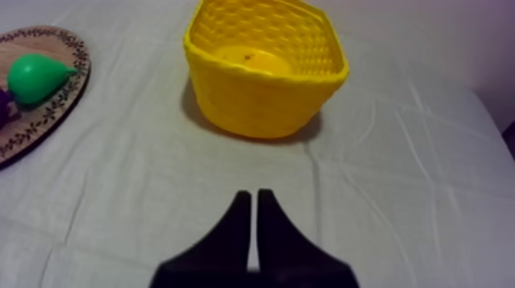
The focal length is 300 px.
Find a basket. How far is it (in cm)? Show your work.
Position in the image: (260, 103)
Edge pixels: (189, 69), (349, 69)
Size in the image = 349 - 189 = 160 px
Actual size ~ 16.6 cm
Distance from the camera = focal length * actual size / size in the image = 300 * 16.6 / 160 = 31.1 cm
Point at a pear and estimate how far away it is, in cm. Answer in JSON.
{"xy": [34, 77], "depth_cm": 26.1}
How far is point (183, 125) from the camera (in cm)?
33.4
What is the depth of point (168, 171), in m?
0.291
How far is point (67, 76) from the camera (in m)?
0.315
